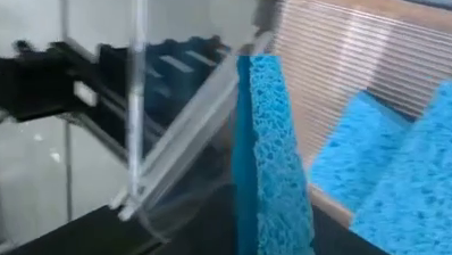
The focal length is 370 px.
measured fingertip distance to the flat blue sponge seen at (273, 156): 3.2 cm.
